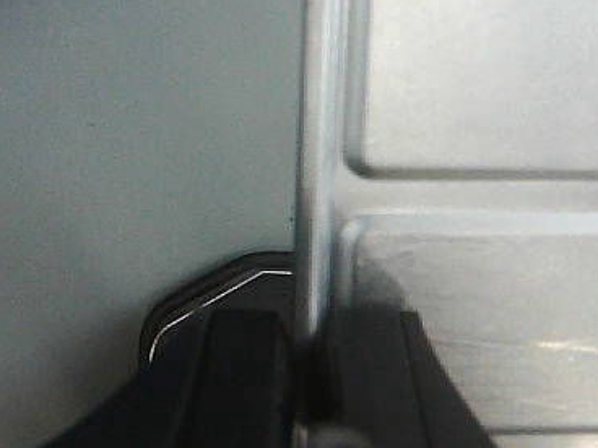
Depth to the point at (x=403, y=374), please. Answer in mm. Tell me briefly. 96 mm or so.
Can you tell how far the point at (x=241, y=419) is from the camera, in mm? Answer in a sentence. It's roughly 88 mm from the lens.
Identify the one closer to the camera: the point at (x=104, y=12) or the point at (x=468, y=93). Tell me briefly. The point at (x=468, y=93), I think.
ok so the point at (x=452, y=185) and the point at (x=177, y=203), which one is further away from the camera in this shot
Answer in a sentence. The point at (x=177, y=203) is further.
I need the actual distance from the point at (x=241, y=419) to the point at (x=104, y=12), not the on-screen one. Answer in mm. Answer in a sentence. My estimate is 910 mm.
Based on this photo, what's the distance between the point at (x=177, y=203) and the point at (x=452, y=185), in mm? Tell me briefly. Looks like 868 mm.
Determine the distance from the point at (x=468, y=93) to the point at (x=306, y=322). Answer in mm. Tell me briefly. About 40 mm, straight-line.
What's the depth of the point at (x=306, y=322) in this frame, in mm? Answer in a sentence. Its depth is about 114 mm.
